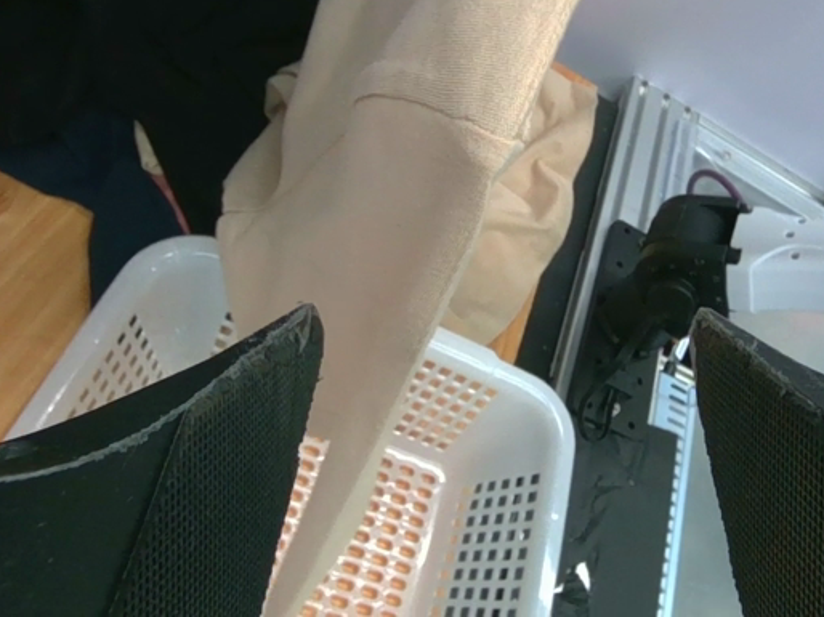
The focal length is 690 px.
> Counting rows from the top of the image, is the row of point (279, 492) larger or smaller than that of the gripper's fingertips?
larger
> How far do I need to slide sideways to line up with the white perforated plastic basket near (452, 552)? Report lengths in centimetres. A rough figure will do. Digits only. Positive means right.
-3
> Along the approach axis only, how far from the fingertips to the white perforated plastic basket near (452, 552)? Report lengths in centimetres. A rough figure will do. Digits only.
4
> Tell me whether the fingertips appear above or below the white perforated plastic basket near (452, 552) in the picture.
above
